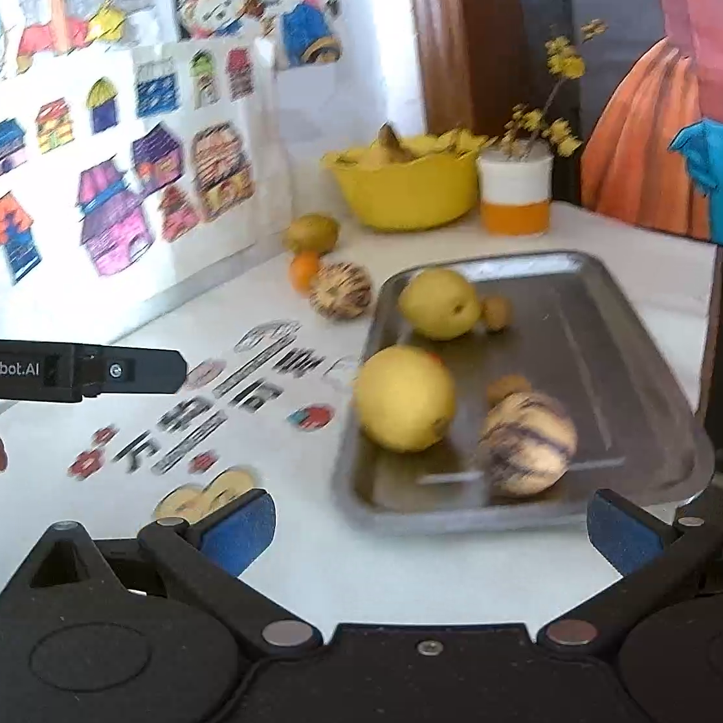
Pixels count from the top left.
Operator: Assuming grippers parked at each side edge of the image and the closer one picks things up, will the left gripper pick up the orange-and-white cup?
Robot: no
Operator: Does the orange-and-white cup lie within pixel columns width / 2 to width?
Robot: yes
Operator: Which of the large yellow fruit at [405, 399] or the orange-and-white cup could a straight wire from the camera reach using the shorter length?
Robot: the large yellow fruit
